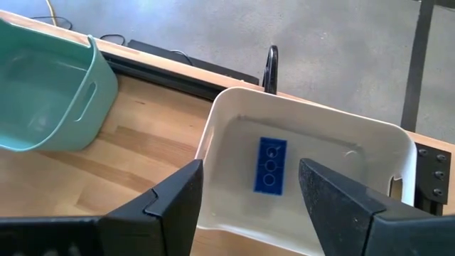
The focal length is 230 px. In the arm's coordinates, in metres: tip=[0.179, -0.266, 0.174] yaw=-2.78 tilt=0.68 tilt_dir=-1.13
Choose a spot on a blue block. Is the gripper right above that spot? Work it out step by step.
Blue block: pixel (272, 146)
Going straight down, the gripper lands at: (250, 191)
Gap right in the picture: about 0.028 m
Gap up in the picture: about 0.052 m
Picture right, in the arm's axes = (cos(yaw), sin(yaw)) = (cos(-2.78), sin(-2.78)) = (-0.935, -0.354)
Picture up, in the arm's axes = (-sin(yaw), cos(yaw)) = (0.354, -0.935)
Move = gap right * picture right + gap up * picture up = 0.028 * (-0.935, -0.354) + 0.052 * (0.354, -0.935) = (-0.008, -0.059) m
New position = tip + move = (0.179, -0.266) + (-0.008, -0.059) = (0.171, -0.325) m
Distance to move = sqrt((-0.008)^2 + (-0.059)^2) = 0.060 m
Lined up (within 0.02 m)? 0.060 >= 0.02, so no
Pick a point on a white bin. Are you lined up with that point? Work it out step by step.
White bin: pixel (359, 145)
Going straight down, the gripper lands at: (250, 191)
Gap right in the picture: about 0.133 m
Gap up in the picture: about 0.053 m
Picture right, in the arm's axes = (cos(yaw), sin(yaw)) = (cos(-2.78), sin(-2.78)) = (-0.935, -0.354)
Picture up, in the arm's axes = (-sin(yaw), cos(yaw)) = (0.354, -0.935)
Move = gap right * picture right + gap up * picture up = 0.133 * (-0.935, -0.354) + 0.053 * (0.354, -0.935) = (-0.106, -0.097) m
New position = tip + move = (0.179, -0.266) + (-0.106, -0.097) = (0.073, -0.363) m
Distance to move = sqrt((-0.106)^2 + (-0.097)^2) = 0.144 m
Lined up (within 0.02 m)? 0.144 >= 0.02, so no
